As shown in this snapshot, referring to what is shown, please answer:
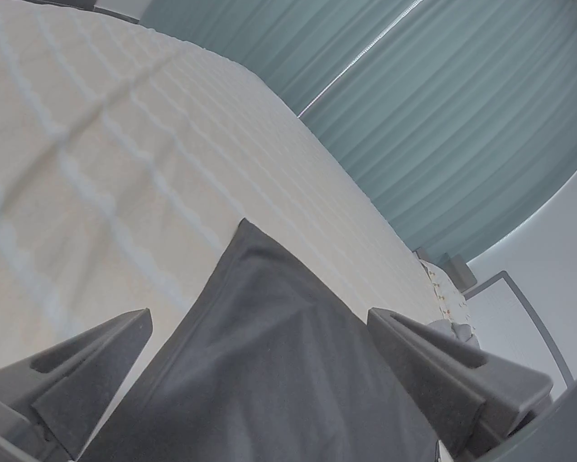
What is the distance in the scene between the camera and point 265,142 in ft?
1.784

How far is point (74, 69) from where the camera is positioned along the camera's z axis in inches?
7.14

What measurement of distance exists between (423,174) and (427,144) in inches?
7.73

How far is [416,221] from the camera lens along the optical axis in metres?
1.624

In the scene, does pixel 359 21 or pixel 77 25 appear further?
pixel 359 21

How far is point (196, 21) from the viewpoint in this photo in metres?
1.260

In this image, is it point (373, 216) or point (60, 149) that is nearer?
point (60, 149)

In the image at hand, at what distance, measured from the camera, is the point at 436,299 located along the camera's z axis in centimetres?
114.7

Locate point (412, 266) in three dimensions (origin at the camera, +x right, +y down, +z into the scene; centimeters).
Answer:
(63.9, 19.3, 115.9)

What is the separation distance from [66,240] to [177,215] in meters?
0.111

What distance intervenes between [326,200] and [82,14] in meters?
0.717

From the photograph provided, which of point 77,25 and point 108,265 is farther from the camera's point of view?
point 77,25

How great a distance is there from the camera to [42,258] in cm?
10.4

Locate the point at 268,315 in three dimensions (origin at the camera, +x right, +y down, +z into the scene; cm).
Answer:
(-1.8, 8.4, 23.1)

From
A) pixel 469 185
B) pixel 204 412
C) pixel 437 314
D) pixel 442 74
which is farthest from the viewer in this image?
pixel 469 185

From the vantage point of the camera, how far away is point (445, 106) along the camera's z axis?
1.211 m

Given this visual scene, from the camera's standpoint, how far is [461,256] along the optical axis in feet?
5.597

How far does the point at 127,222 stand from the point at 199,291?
8.6 cm

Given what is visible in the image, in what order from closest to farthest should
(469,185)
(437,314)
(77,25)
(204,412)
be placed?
(204,412)
(77,25)
(437,314)
(469,185)

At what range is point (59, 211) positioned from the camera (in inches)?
4.89

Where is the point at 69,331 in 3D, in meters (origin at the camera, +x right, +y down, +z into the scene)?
(-0.128, 0.066, 0.102)

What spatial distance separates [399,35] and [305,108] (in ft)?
2.552

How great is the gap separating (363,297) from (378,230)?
602 mm
